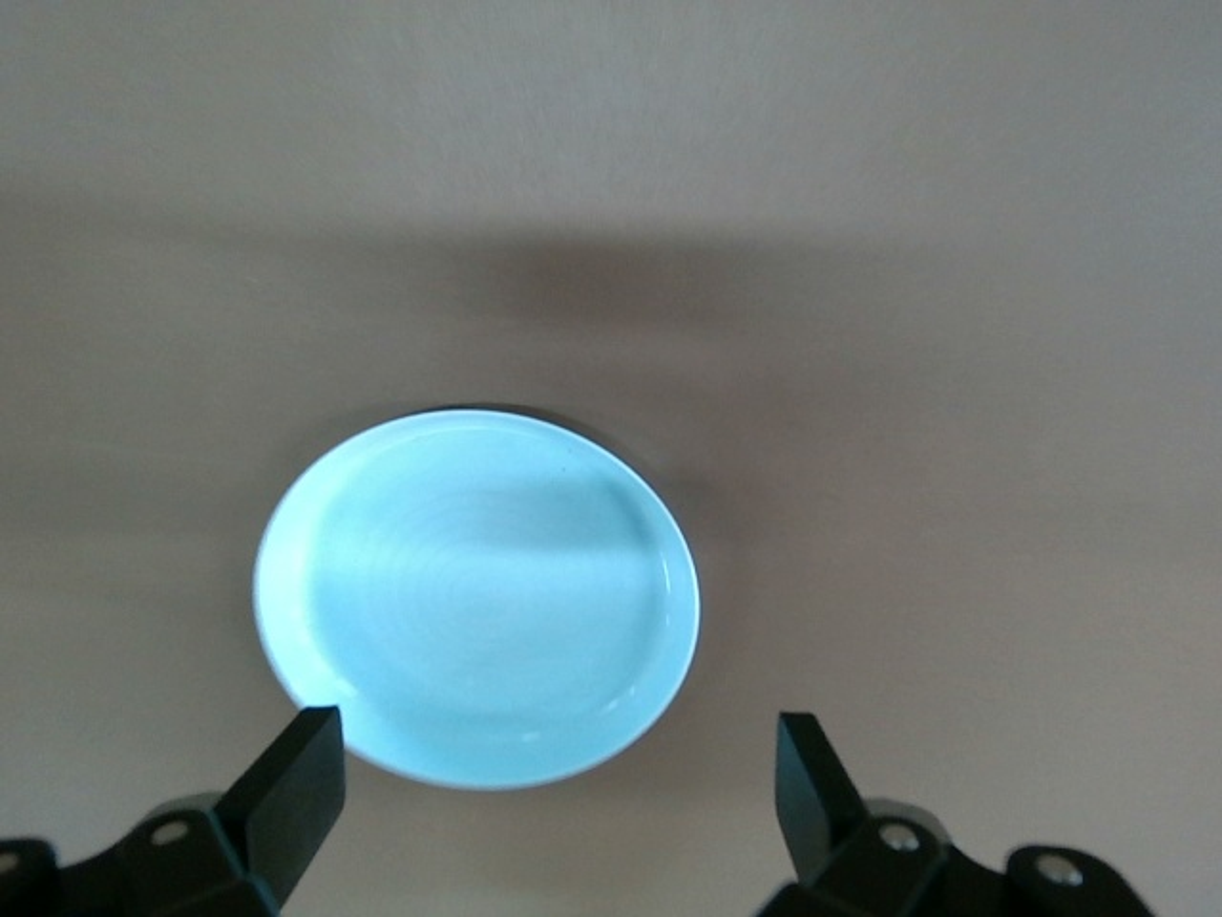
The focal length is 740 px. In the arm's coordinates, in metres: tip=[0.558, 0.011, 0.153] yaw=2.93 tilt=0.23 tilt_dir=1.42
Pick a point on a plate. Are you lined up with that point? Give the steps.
Plate: pixel (478, 621)
Going straight down, the gripper lands at: (579, 484)
Gap right in the image ≈ -0.047 m
Gap up in the image ≈ -0.065 m
Image right, in the arm's axes = (cos(yaw), sin(yaw)) = (cos(2.93), sin(2.93)) = (-0.978, 0.210)
Image up, in the arm's axes = (-sin(yaw), cos(yaw)) = (-0.210, -0.978)
Move = gap right × image right + gap up × image up = -0.047 × (-0.978, 0.210) + (-0.065) × (-0.210, -0.978) = (0.060, 0.054) m
Goal = tip + move = (0.558, 0.011) + (0.060, 0.054) = (0.618, 0.065) m
Length of the move = √(0.060² + 0.054²) = 0.081 m
Lined up (within 0.02 m)? 0.081 ≥ 0.02, so no
